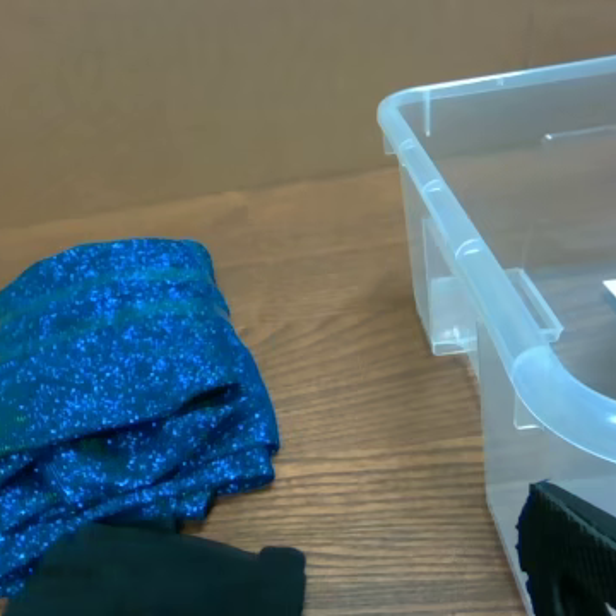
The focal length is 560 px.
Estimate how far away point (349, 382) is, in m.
0.329
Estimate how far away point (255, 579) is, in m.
0.220
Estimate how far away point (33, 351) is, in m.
0.316
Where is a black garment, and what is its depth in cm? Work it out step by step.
Position in the image: (165, 574)
Endpoints: (36, 570), (305, 570)
Apparent size = 305 - 36 = 269 px
Real size ≈ 11.3 cm
Distance from the camera = focal length × real size / apparent size = 560 × 11.3 / 269 = 23.5 cm
